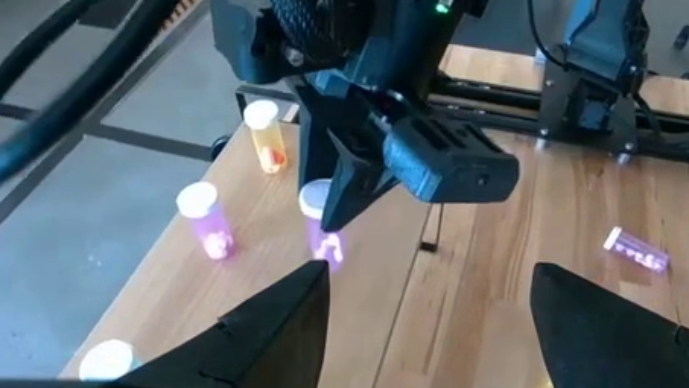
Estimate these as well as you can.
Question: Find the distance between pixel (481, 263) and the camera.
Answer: 52.2cm

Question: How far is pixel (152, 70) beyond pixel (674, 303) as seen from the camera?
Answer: 178.8cm

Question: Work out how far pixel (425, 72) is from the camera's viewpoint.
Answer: 22.4cm

